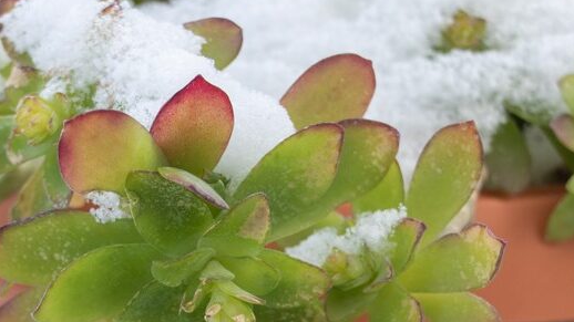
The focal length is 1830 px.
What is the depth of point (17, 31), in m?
0.51
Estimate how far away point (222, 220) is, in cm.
45.6
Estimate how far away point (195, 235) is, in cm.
46.2
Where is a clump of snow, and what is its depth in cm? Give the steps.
Pixel: (132, 63)
Endpoints: (17, 4), (286, 135)
Span in pixels = sqrt((286 - 17)^2 + (135 - 4)^2) = 299 px
Physical span: about 8.1 cm
Depth = focal length * physical span / span in pixels = 1830 * 8.1 / 299 = 49.6 cm
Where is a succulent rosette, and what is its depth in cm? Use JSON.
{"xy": [227, 260], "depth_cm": 46.4}
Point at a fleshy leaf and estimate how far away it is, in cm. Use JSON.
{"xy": [50, 243], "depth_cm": 47.7}
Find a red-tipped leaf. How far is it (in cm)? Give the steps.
Pixel: (103, 151)
Endpoints: (57, 157), (155, 144)
Span in pixels = sqrt((155 - 57)^2 + (157 - 144)^2) = 99 px
Physical span: about 2.5 cm
Depth = focal length * physical span / span in pixels = 1830 * 2.5 / 99 = 46.2 cm
